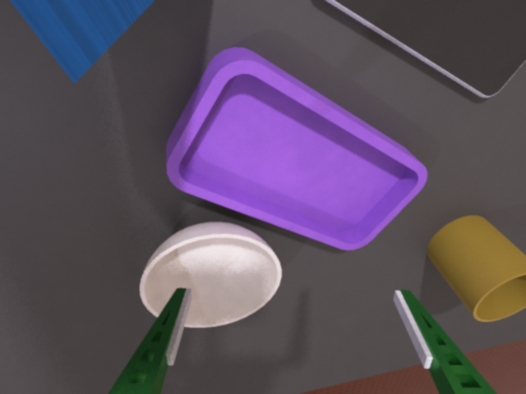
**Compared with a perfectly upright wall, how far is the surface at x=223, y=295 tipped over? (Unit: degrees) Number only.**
33

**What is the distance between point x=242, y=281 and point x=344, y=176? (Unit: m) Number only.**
0.12

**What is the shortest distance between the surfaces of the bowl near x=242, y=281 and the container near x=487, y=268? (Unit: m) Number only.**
0.16

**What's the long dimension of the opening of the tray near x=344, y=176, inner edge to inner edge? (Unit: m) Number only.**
0.16

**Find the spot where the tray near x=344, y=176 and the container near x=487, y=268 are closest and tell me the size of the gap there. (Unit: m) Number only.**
0.09

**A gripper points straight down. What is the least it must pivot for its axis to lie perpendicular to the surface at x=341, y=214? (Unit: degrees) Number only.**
0

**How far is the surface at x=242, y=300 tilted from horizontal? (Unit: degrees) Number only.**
69

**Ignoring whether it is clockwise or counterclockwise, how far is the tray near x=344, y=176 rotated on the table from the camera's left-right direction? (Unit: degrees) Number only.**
34

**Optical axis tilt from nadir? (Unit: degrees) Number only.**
39

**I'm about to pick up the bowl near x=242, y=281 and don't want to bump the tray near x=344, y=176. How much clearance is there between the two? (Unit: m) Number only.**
0.01

